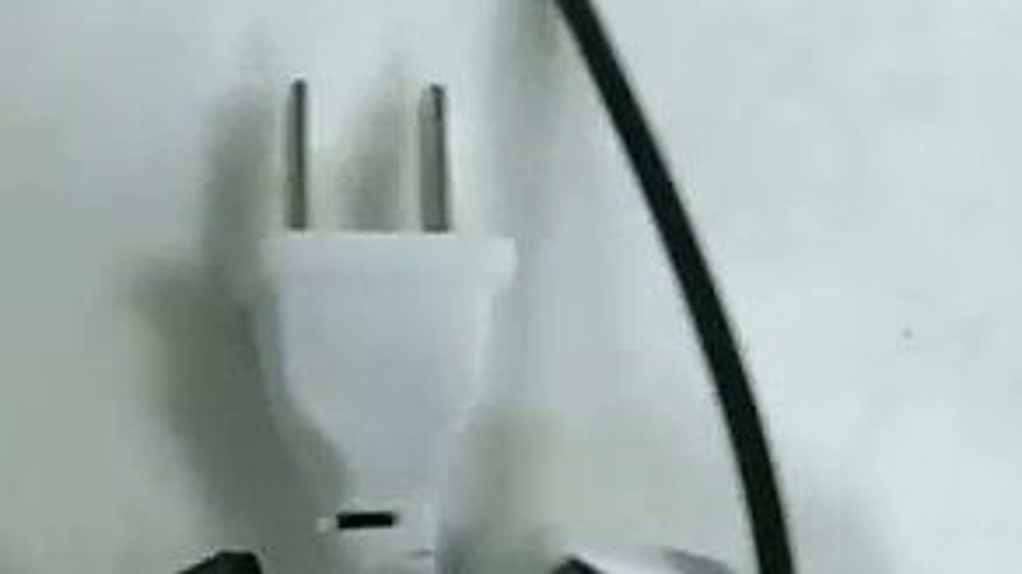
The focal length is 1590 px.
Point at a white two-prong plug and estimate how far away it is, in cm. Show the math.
Pixel: (372, 316)
Endpoints: (265, 366), (476, 400)
Size in pixels = sqrt((476 - 265)^2 + (400 - 366)^2) = 214 px
Real size ≈ 1.9 cm
Depth = focal length * real size / size in pixels = 1590 * 1.9 / 214 = 14.1 cm
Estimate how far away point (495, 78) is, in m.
0.144
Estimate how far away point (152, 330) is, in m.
0.138
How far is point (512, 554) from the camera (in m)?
0.143
